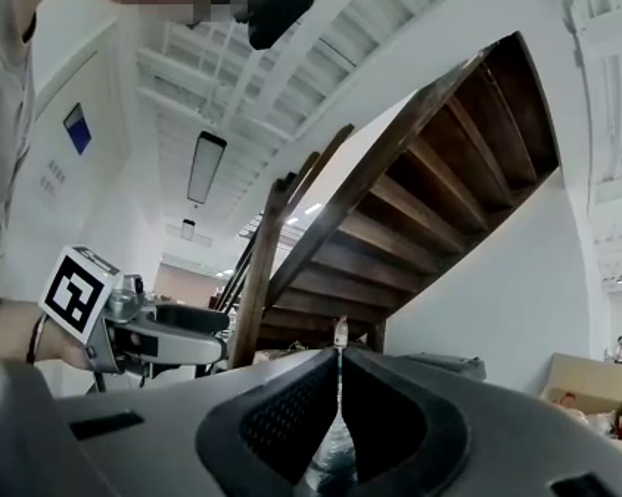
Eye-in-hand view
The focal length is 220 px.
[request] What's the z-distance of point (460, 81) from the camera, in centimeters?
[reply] Around 68.5 centimeters
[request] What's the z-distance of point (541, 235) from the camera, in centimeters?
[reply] Around 111.5 centimeters
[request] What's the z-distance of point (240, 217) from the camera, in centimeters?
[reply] Around 331.1 centimeters
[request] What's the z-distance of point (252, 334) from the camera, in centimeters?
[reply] Around 156.4 centimeters
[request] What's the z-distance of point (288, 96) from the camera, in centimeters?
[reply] Around 136.2 centimeters
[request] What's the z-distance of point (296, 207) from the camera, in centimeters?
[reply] Around 160.6 centimeters
